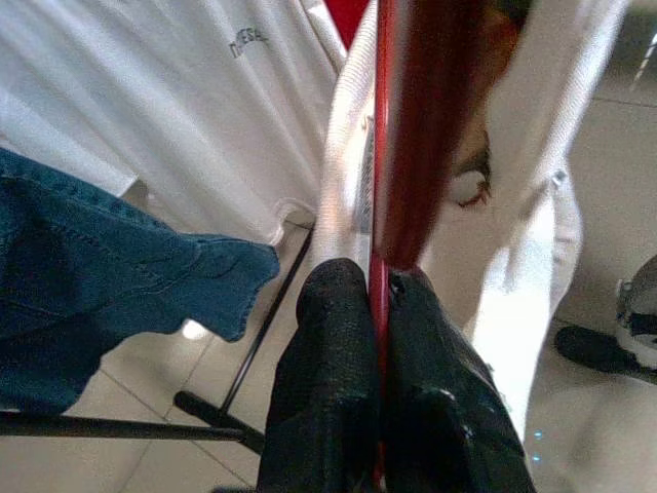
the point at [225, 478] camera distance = 835 mm
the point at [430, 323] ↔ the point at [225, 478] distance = 919 mm
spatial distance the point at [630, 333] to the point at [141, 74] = 673 mm
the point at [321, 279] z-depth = 82 mm
